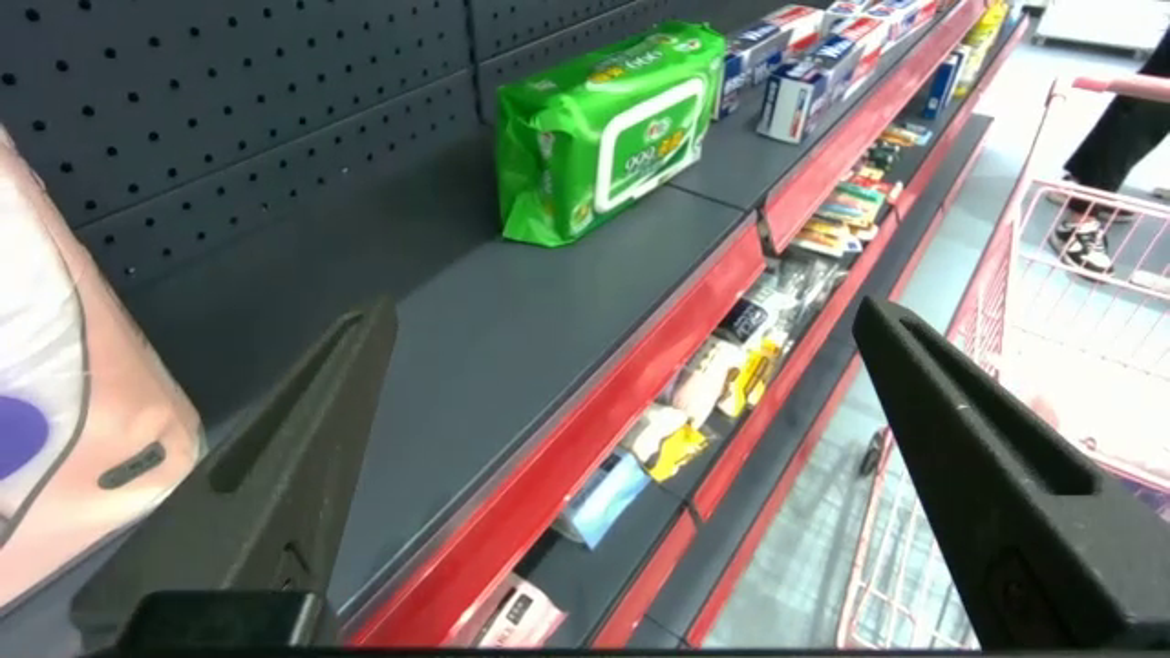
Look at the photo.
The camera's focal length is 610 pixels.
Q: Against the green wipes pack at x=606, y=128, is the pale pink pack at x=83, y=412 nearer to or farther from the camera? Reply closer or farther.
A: closer
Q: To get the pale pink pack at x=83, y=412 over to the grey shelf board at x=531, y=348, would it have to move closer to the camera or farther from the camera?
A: farther
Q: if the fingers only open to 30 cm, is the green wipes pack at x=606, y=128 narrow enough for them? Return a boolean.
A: true
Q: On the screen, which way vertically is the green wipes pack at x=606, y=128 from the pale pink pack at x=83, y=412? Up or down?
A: up
